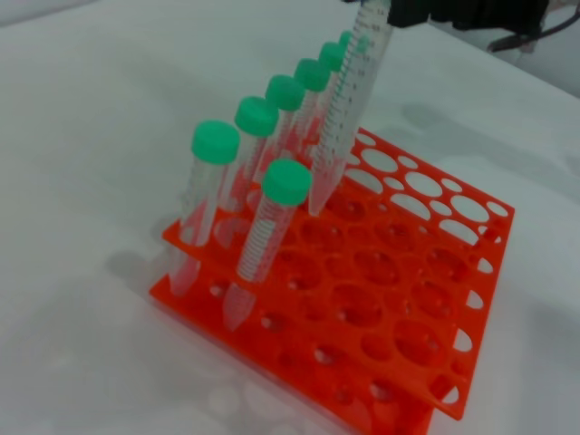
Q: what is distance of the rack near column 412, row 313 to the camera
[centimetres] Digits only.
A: 29.4
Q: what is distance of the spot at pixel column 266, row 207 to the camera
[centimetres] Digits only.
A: 24.4
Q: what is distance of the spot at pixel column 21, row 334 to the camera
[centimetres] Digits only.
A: 26.9
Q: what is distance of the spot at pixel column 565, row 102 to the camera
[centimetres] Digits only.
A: 78.9
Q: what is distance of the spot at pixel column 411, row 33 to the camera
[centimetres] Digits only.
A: 80.4
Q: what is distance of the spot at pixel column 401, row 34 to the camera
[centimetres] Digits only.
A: 78.2
